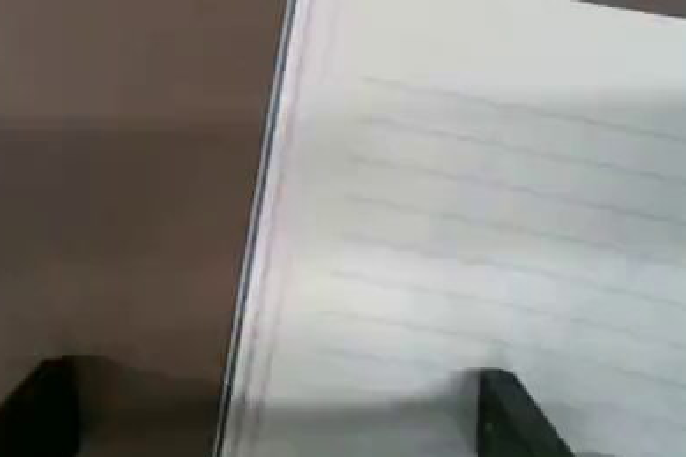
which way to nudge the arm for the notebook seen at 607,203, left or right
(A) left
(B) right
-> B
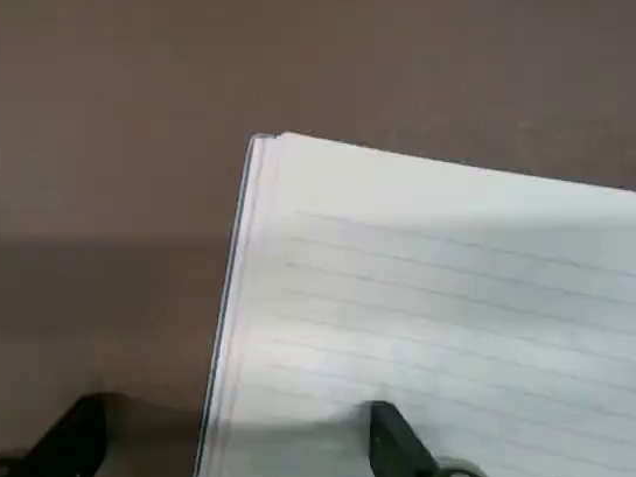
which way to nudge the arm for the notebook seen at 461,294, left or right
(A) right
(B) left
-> A
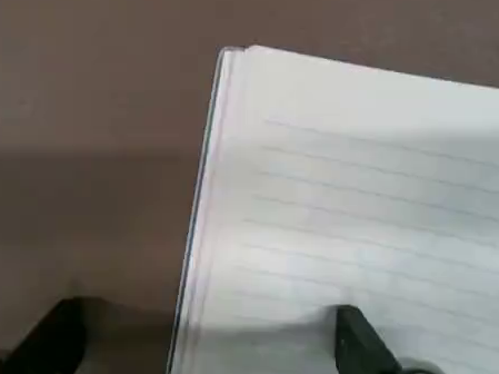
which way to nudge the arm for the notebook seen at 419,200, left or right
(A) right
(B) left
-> A
